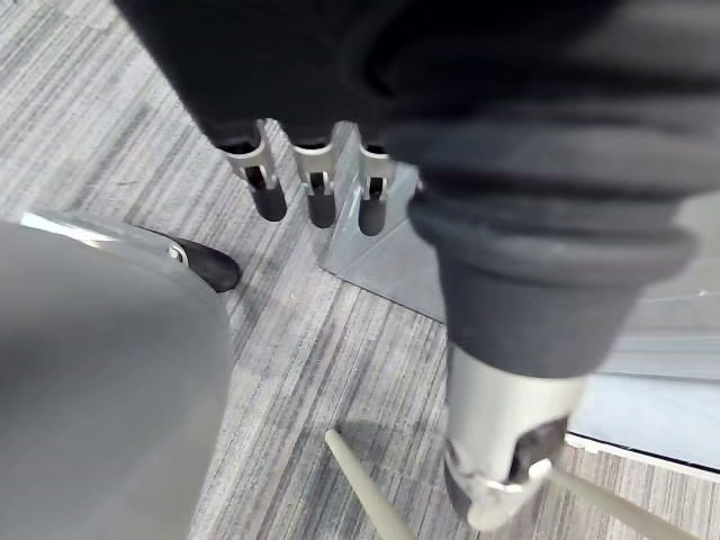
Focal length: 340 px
> Depth reading at the spot at (498, 401)? In cm, please. Number only.
9.4
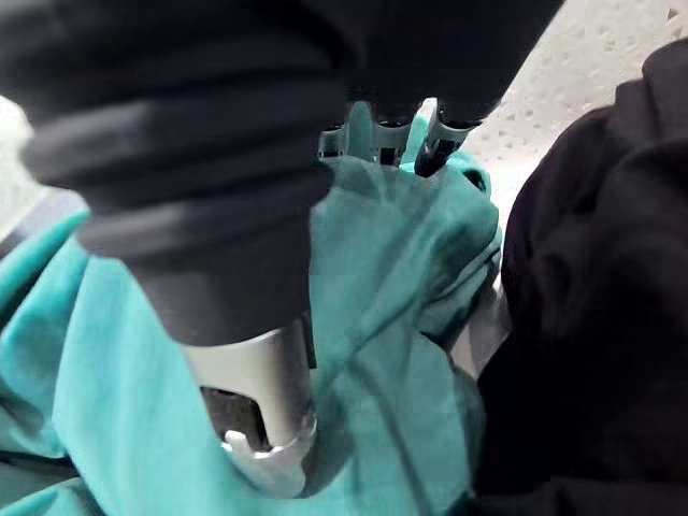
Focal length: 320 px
> Depth reading at the spot at (335, 187)? In cm, please. Number only.
13.3
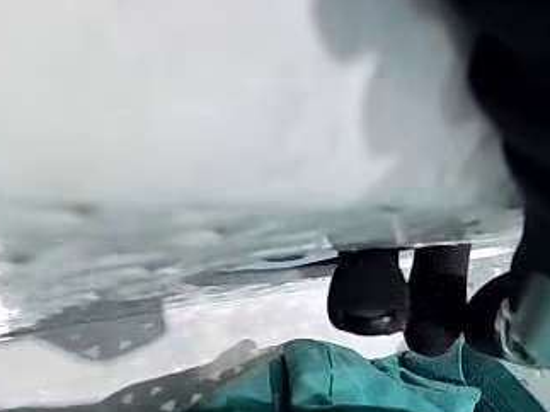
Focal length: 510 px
> Depth reading at the spot at (358, 293)? In cm, please. Number only.
11.0
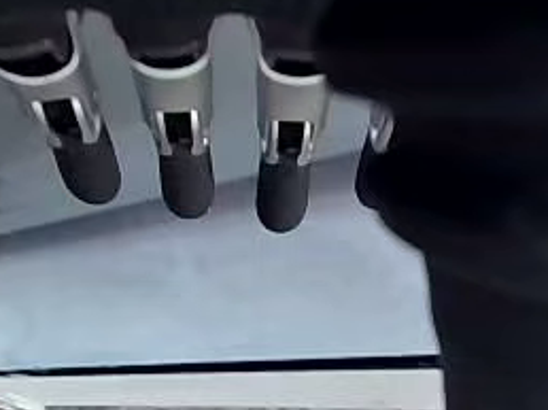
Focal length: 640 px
> Depth reading at the spot at (504, 381)? In cm, please. Number only.
7.9
